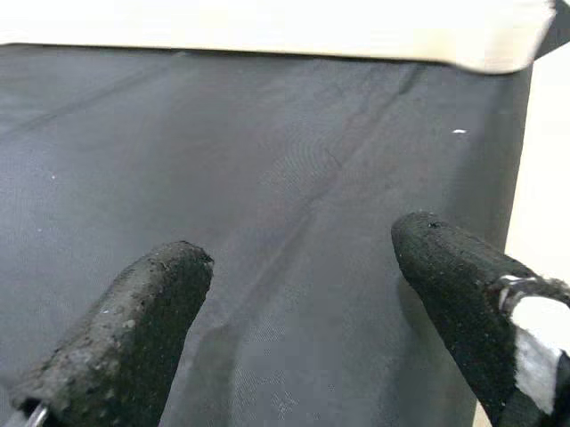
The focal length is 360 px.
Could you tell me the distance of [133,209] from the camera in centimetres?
18.1

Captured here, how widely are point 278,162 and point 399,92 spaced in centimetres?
10.2

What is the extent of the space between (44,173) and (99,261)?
0.090 m

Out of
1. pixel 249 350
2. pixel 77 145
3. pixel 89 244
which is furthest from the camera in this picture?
pixel 77 145

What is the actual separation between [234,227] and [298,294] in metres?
0.046

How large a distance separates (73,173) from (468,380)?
0.214m

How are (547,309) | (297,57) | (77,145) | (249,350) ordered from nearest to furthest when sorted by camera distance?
(547,309) → (249,350) → (77,145) → (297,57)

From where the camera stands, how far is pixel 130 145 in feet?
0.729

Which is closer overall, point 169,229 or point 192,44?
point 169,229

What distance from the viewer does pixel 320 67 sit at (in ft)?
0.891

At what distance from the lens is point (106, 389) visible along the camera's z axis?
0.057m

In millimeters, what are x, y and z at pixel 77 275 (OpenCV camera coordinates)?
(-89, 25, 153)

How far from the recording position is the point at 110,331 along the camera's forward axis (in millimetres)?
63

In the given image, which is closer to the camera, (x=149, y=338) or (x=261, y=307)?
(x=149, y=338)

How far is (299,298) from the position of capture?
0.137 metres

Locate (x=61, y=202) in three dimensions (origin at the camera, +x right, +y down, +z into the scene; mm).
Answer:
(-119, -6, 189)

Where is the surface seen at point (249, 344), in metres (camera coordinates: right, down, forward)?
(-0.014, 0.045, 0.126)

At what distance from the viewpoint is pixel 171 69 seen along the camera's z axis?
0.953ft

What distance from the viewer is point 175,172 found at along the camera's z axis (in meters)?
0.199

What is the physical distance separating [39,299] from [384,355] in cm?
13.3

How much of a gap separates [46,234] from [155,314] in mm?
134

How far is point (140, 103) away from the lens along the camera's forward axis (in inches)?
10.13

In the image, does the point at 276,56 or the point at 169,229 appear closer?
the point at 169,229
